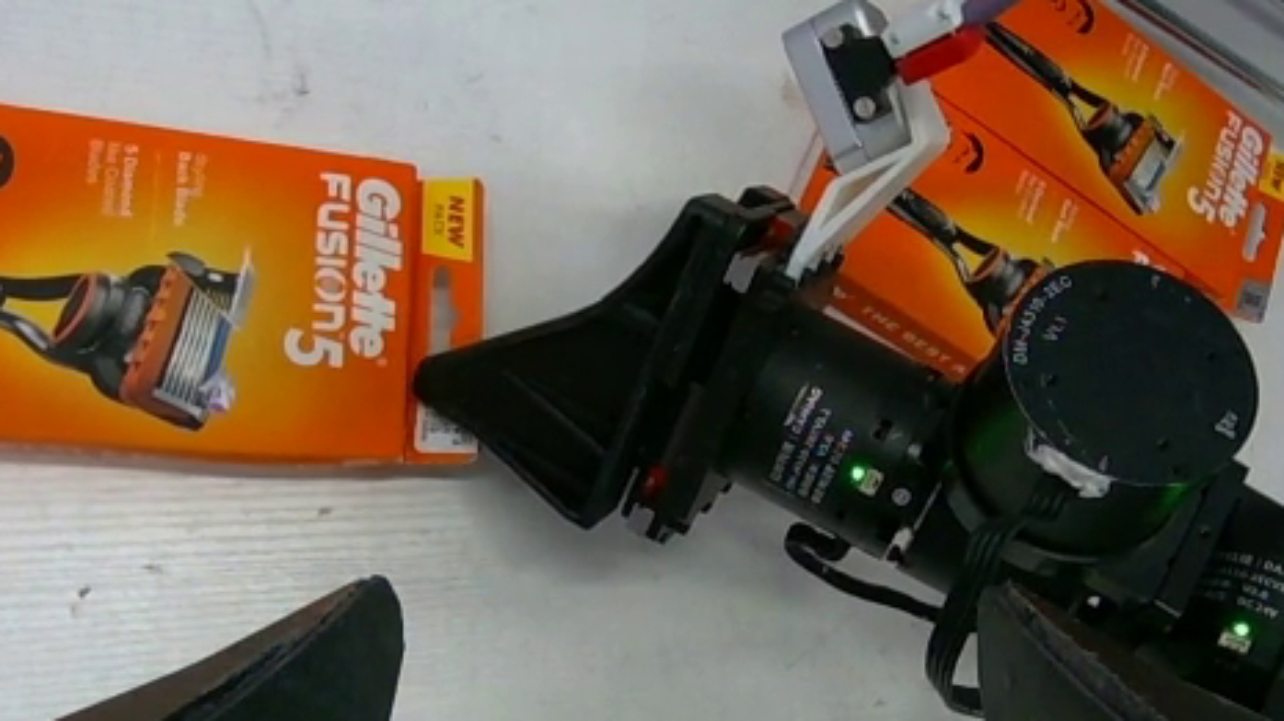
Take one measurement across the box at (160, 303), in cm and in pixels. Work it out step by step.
Real size ≈ 9.9 cm
Endpoints: (150, 452), (172, 130)
Apparent size = √((172 - 150)² + (452 - 130)²) = 323 px
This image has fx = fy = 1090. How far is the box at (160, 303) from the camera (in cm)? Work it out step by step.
Distance from the camera = focal length · real size / apparent size = 1090 · 9.9 / 323 = 33.4 cm
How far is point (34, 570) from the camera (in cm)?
31.1
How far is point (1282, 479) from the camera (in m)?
0.52
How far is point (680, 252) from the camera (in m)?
0.29
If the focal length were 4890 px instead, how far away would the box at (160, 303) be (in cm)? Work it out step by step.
Distance from the camera = focal length · real size / apparent size = 4890 · 9.9 / 323 = 149.9 cm
